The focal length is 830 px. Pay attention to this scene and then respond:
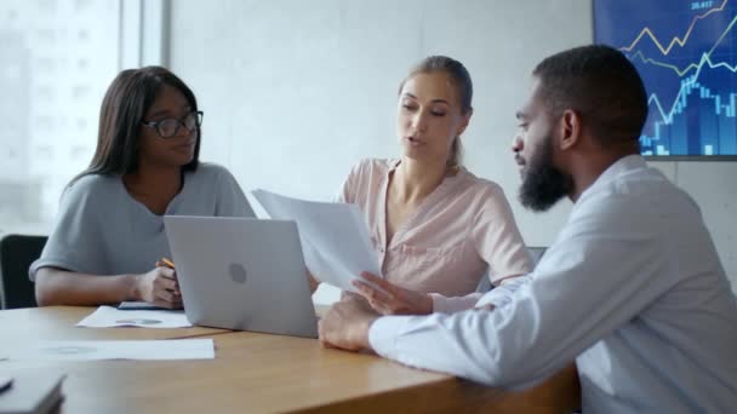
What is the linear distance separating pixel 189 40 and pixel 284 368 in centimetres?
346

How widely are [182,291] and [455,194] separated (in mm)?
741

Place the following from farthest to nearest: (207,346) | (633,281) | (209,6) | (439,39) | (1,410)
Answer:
(209,6)
(439,39)
(207,346)
(633,281)
(1,410)

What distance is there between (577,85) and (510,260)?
0.57 meters

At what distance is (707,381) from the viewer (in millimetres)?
1307

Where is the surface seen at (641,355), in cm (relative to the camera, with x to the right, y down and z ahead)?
(44, 24, 133)

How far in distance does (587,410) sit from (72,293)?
1285 millimetres

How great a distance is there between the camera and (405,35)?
3555 millimetres

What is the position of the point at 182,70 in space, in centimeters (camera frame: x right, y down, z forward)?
(-100, -73, 446)

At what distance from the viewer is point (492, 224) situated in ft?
6.55

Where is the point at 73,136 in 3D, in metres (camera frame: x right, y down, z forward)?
(-1.54, -0.37, 4.34)

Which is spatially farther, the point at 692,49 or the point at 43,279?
the point at 692,49

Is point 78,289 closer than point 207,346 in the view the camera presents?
No

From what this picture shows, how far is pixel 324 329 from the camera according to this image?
150cm

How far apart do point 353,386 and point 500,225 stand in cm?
91

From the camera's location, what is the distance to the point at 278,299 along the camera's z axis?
163cm

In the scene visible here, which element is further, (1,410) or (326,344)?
(326,344)

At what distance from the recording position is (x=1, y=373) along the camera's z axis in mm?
1220

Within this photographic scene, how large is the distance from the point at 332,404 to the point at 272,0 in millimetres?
3329

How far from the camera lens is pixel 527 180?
61.1 inches

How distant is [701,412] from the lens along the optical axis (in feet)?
4.26

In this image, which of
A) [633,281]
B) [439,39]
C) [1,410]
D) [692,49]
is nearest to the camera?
[1,410]

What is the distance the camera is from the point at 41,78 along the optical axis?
418 centimetres
